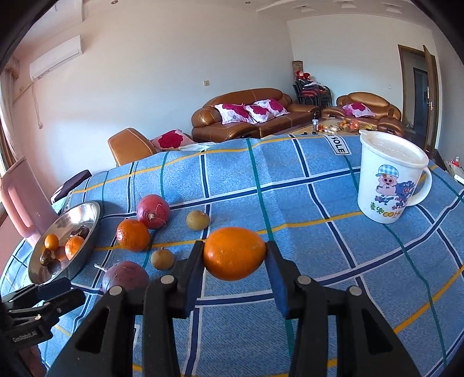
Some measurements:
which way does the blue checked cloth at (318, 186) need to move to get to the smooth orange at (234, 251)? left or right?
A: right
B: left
B
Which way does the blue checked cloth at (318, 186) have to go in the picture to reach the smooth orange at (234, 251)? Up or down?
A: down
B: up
A
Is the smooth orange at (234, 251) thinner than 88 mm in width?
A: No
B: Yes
B
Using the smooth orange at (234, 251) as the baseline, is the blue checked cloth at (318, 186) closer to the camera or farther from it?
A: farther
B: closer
A
